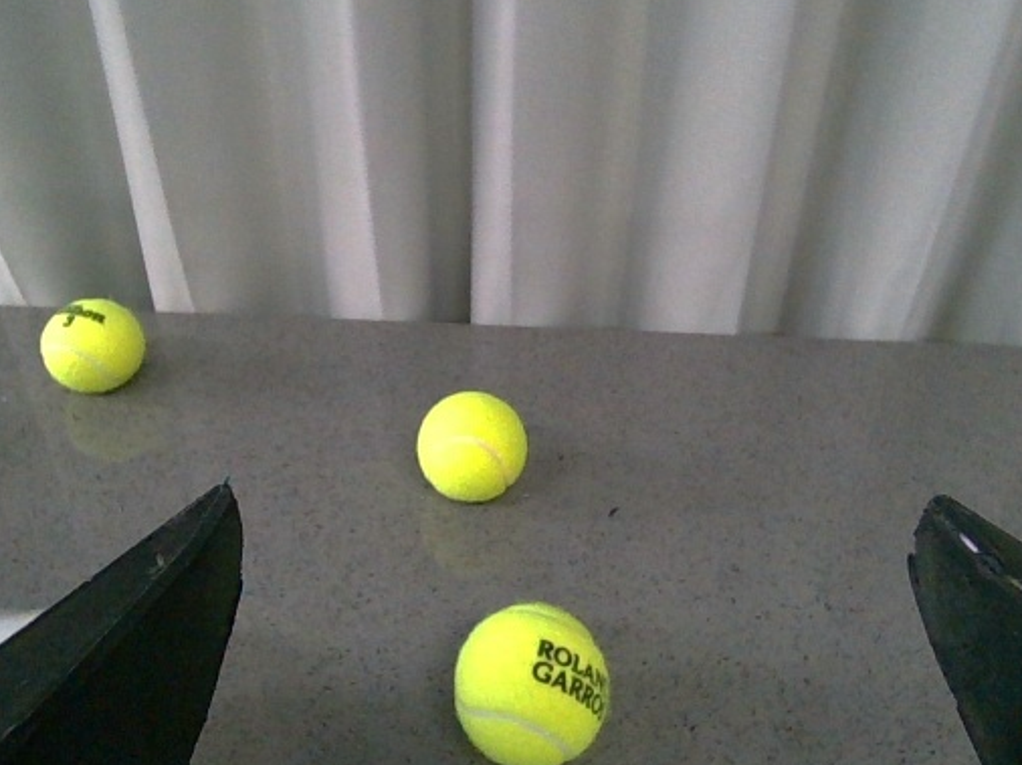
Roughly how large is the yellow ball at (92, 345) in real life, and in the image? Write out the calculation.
Physical size ≈ 6.7 cm
Edge pixels: (92, 299), (92, 392)
Size in pixels = 392 - 299 = 93 px
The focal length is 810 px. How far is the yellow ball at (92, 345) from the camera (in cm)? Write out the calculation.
Depth = focal length · physical size / size in pixels = 810 · 6.7 / 93 = 58.4 cm
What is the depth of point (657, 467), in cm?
54.6
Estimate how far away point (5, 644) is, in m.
0.072
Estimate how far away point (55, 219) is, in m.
0.685
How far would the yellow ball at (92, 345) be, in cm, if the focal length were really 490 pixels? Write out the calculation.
Depth = focal length · physical size / size in pixels = 490 · 6.7 / 93 = 35.3 cm
